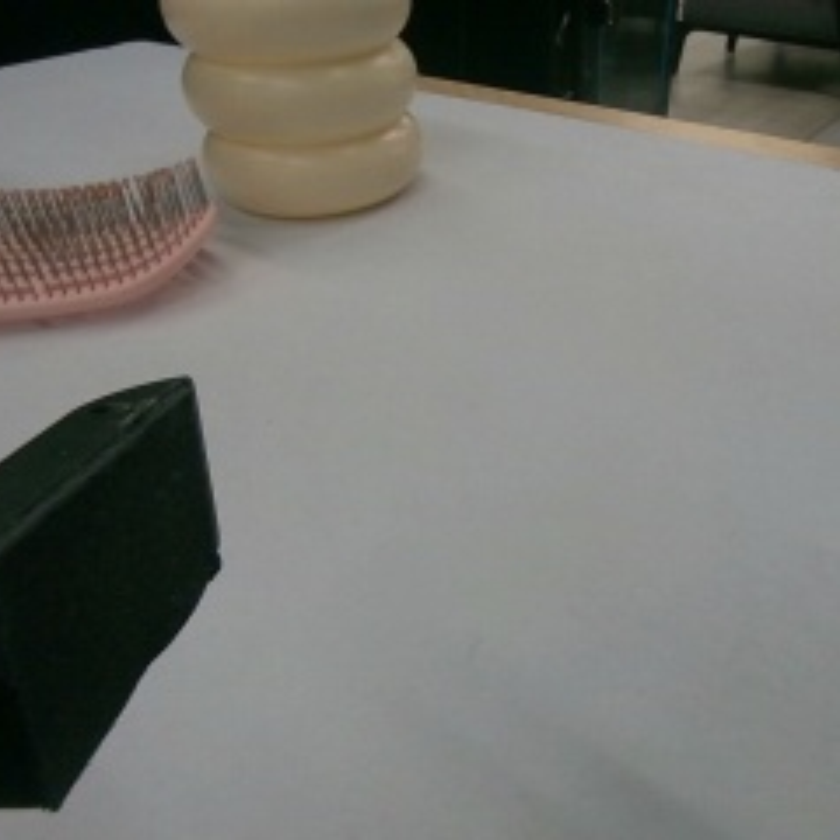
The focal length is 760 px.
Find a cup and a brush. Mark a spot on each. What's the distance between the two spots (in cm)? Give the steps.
Cup: at (295, 106), depth ≈ 31.0 cm
Brush: at (26, 253), depth ≈ 27.9 cm
Difference across the image ≈ 11.3 cm
Depth difference = 31.0 - 27.9 = 3.1 cm
Total distance = √(difference across the image² + depth difference²) = √(11.3² + 3.1²) = 11.7 cm
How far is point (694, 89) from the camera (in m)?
3.25
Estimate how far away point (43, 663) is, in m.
0.06
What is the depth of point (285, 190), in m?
0.33
